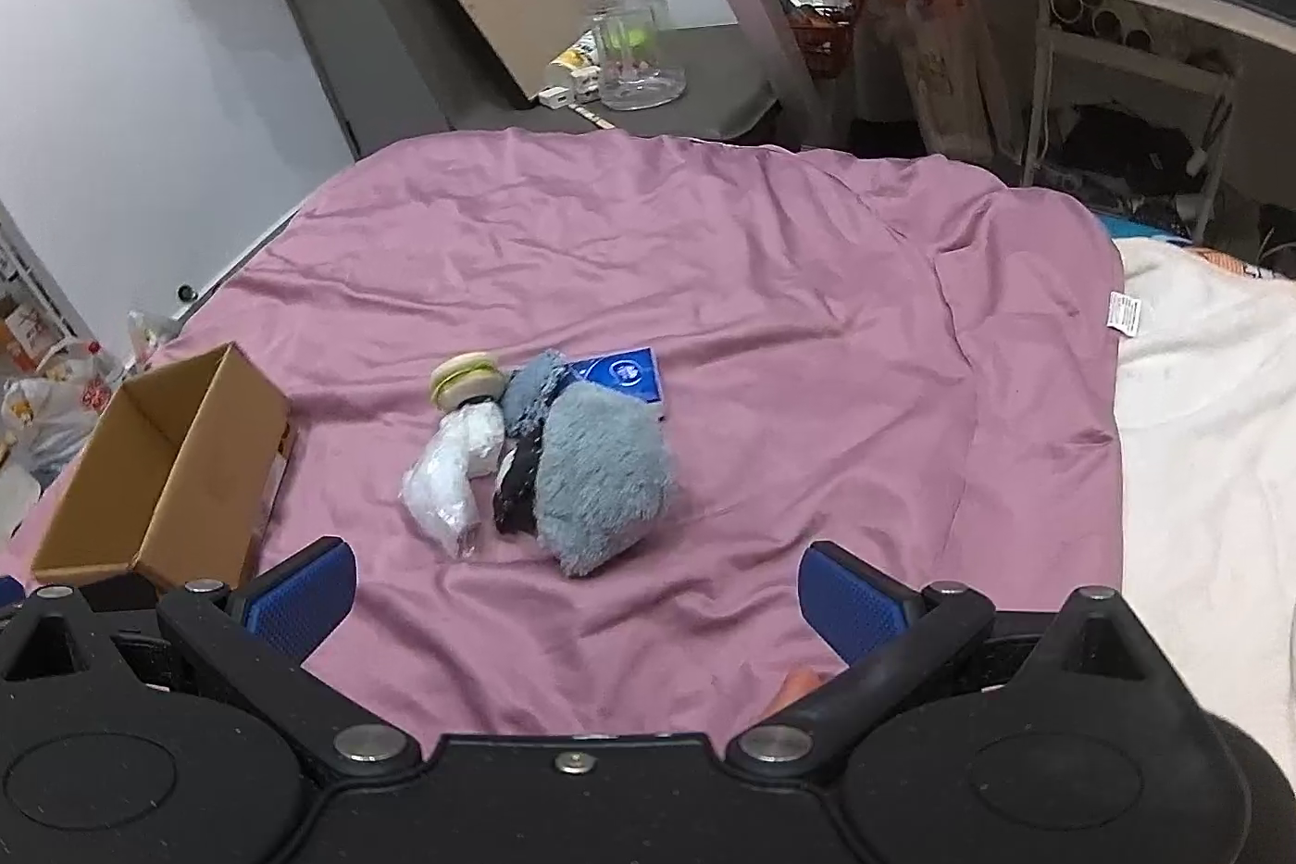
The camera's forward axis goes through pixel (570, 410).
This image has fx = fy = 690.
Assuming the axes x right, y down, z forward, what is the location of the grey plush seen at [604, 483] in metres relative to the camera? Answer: [0.014, 0.051, 0.334]
